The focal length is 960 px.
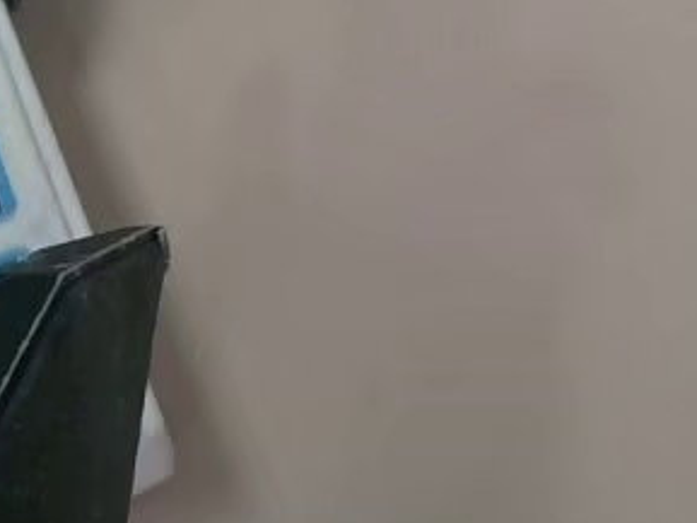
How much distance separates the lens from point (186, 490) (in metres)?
0.204

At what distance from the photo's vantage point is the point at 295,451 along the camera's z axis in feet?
0.691

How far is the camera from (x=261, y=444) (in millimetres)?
211

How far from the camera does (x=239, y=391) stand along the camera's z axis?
0.710ft

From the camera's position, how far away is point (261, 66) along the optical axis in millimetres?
262

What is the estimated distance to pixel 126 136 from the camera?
24.6 cm

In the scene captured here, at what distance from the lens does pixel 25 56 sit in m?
0.233

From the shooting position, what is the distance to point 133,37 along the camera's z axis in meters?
0.261

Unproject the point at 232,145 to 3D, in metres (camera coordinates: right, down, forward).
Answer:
(-0.030, -0.031, 0.249)

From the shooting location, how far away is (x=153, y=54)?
25.9 cm

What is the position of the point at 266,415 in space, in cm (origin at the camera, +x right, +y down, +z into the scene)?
(-1.8, 3.3, 21.4)

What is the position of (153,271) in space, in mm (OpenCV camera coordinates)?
(-21, 1, 103)
